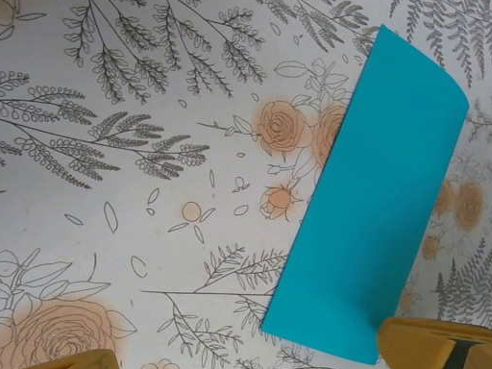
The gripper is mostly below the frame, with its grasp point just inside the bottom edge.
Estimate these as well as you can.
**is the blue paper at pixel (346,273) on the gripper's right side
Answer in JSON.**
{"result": true}

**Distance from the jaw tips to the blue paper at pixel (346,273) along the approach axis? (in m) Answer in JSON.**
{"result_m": 0.130}

